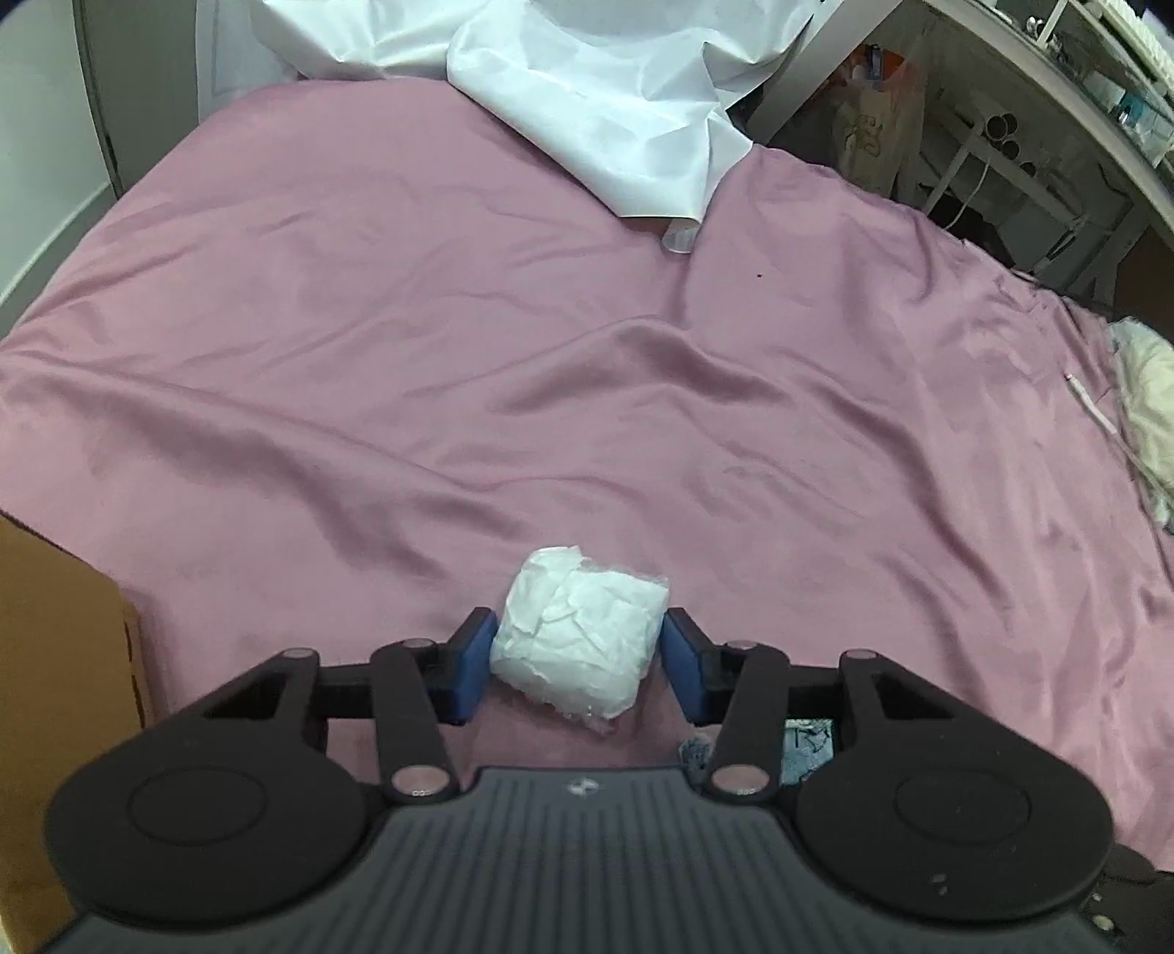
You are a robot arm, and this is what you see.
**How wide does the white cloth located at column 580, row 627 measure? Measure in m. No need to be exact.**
0.04

